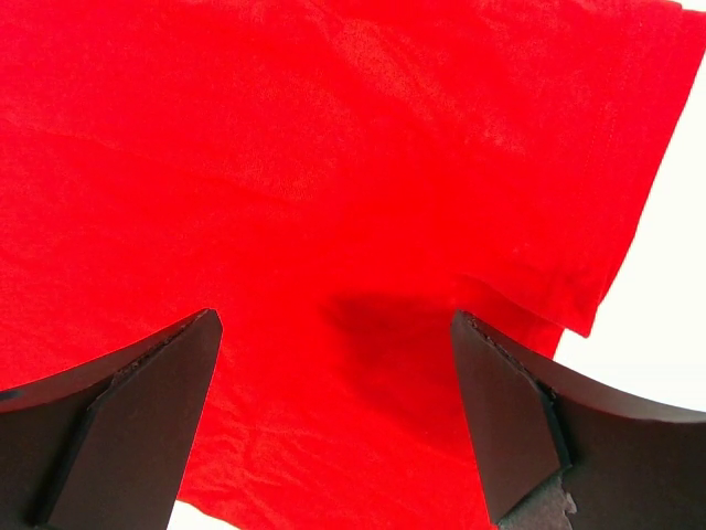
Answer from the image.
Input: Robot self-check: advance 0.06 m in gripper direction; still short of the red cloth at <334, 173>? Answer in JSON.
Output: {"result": true}
